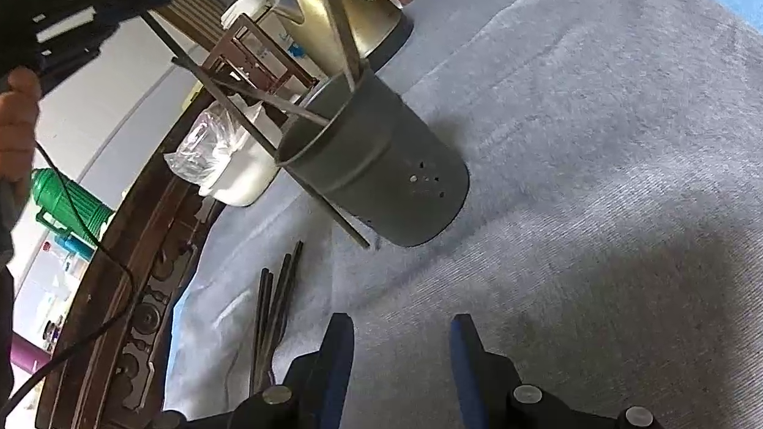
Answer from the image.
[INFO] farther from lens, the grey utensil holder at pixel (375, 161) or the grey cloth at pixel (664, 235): grey utensil holder
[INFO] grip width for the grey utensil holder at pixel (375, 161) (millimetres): 70
